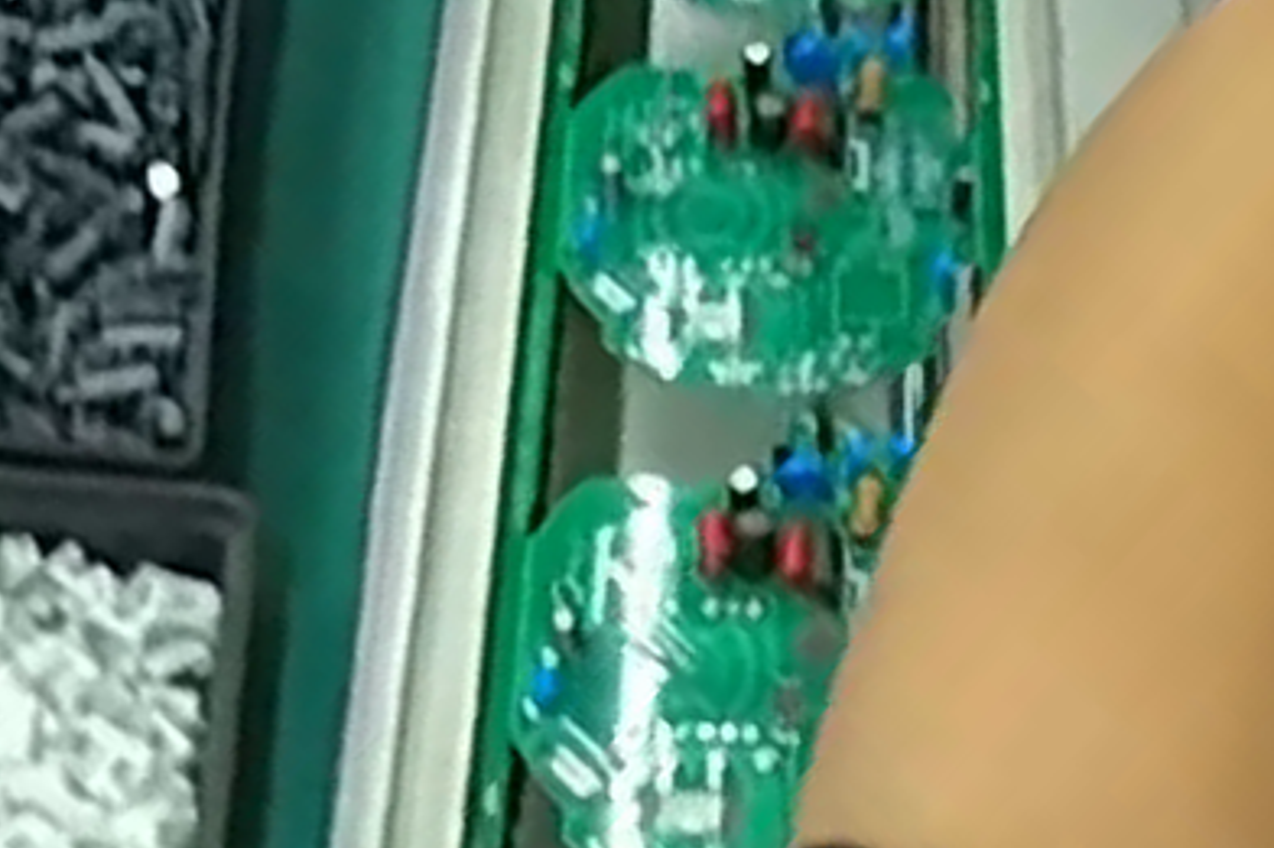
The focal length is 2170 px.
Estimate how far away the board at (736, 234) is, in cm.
44.5
